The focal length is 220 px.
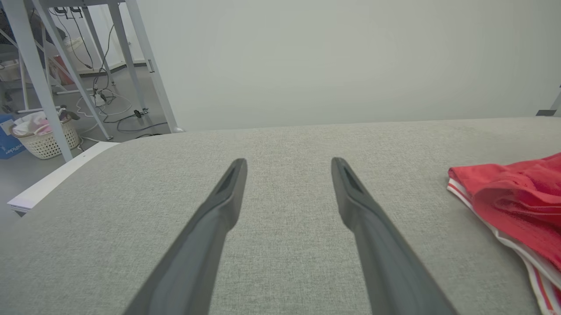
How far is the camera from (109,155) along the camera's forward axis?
1.261ft

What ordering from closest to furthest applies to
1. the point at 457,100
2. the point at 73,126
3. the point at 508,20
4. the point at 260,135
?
the point at 260,135 < the point at 508,20 < the point at 457,100 < the point at 73,126

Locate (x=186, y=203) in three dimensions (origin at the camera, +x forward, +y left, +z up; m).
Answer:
(0.256, 0.115, -0.065)

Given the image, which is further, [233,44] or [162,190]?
[233,44]

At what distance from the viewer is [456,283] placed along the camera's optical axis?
0.168m

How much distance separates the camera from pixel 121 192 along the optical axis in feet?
0.927

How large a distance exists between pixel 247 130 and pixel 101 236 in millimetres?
278

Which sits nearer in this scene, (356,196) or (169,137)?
(356,196)

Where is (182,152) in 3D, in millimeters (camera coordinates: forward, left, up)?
(358, 167, -4)

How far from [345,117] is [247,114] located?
0.991 feet

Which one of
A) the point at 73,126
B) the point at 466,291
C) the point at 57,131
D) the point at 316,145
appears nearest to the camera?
the point at 466,291

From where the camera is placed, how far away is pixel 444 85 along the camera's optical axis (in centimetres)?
58.9

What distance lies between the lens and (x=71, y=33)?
1886 mm

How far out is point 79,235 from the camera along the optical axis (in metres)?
0.229

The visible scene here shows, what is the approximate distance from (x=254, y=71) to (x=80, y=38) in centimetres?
249.6

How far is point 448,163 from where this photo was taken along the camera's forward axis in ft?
0.957

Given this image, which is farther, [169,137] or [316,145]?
[169,137]

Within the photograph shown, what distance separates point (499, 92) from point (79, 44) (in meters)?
3.084

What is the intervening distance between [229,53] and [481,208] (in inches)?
22.99

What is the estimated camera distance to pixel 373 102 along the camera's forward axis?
626 millimetres

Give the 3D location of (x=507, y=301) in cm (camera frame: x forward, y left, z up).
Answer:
(15.4, -17.8, -12.0)

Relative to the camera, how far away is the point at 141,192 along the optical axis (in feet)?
0.916

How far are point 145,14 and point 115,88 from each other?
80.41 inches
